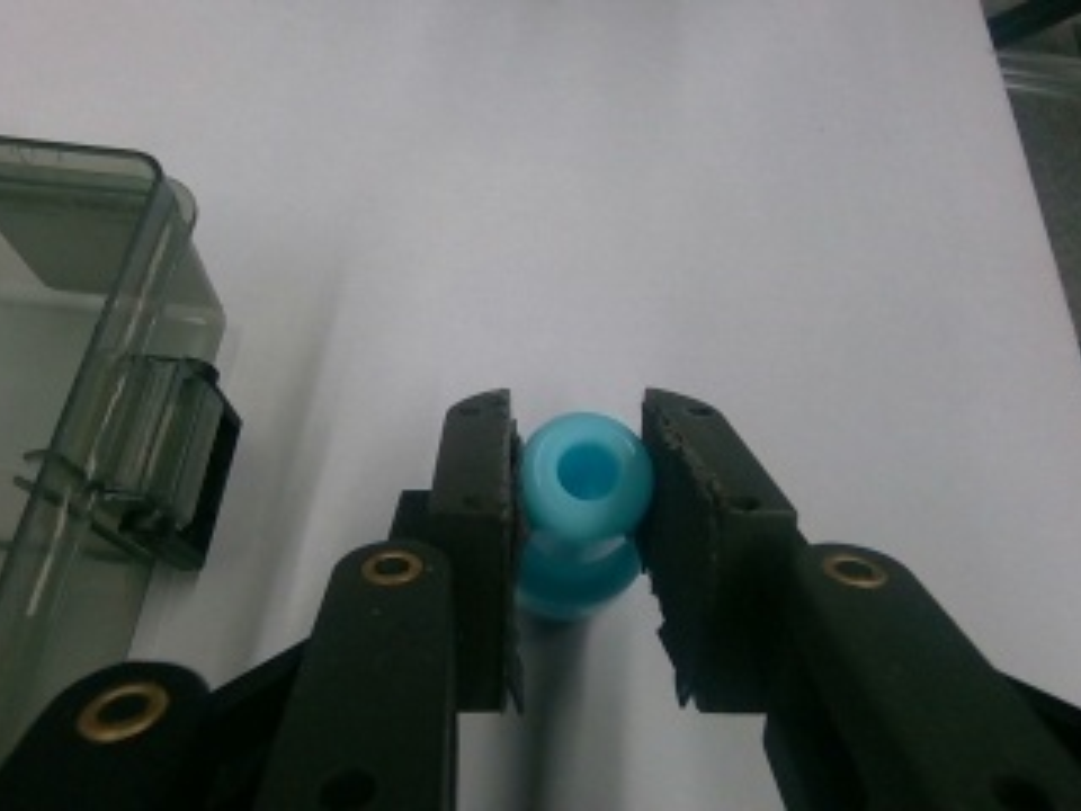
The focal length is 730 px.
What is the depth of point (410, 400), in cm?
13.8
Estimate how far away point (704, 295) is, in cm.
15.5
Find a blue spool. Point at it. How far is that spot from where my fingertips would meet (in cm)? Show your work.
Where the fingertips would meet: pixel (580, 447), depth ≈ 11.2 cm
Blue spool: pixel (579, 508), depth ≈ 8.0 cm
Ahead = object depth - fingertip depth = 8.0 - 11.2 = -3.2 cm
Right of the fingertips ≈ -0.3 cm
Down from the fingertips ≈ 0.5 cm
Total distance = √(ahead² + right² + down²) = √((-3.2)² + (-0.3)² + 0.5²) = 3.3 cm
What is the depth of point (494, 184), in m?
0.16
